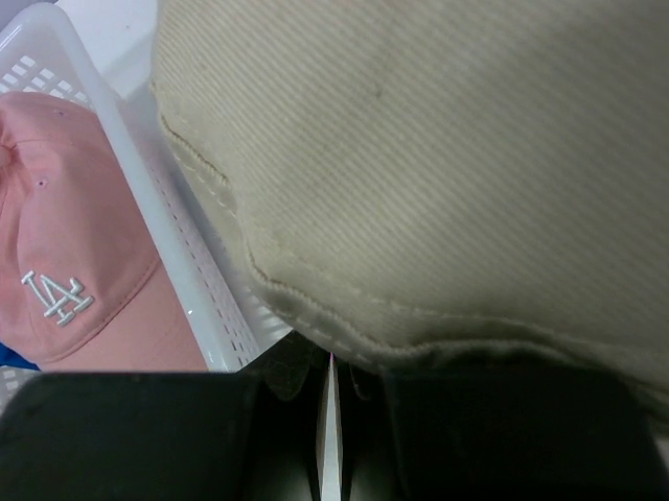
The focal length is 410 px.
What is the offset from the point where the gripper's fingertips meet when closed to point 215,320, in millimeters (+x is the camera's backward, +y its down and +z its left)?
(-50, 16, 53)

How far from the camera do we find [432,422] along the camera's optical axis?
0.031 meters

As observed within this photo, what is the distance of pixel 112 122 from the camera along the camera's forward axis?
23.9 centimetres

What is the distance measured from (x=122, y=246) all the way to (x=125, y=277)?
2.0 centimetres

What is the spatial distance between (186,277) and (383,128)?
168 millimetres

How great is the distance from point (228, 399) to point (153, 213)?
20.3cm

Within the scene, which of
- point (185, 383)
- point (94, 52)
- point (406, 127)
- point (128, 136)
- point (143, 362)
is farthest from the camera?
point (94, 52)

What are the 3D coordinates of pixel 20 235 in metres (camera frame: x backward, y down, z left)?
(-0.250, -0.008, 0.192)

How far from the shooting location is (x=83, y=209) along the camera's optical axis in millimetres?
245

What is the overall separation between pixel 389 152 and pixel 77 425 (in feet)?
0.150

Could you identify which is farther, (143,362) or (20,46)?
(20,46)

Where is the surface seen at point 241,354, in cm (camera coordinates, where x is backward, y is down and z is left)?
(-21.3, 5.5, 4.7)

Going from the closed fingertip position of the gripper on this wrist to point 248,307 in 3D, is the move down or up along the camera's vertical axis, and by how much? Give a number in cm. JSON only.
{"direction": "down", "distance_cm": 2.3}

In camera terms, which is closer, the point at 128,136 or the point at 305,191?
the point at 305,191

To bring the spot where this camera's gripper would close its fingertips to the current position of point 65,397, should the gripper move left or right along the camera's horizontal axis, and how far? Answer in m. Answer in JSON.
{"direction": "left", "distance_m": 0.019}

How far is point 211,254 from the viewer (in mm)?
311

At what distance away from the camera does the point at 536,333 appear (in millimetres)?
56

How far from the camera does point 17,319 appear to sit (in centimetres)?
26.8

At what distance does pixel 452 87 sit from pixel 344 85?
1.5cm

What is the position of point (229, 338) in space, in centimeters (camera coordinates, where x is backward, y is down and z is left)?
(-20.6, 4.5, 5.2)

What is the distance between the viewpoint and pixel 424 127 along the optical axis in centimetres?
5.3

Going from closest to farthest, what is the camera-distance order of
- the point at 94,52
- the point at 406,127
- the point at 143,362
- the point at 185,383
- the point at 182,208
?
the point at 185,383 < the point at 406,127 < the point at 143,362 < the point at 182,208 < the point at 94,52

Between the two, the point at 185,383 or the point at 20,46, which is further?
the point at 20,46

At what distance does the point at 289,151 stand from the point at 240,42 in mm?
18

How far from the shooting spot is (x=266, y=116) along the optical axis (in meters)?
0.063

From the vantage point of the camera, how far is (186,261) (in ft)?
0.673

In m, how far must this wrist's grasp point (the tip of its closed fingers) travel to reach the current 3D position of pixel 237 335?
0.103
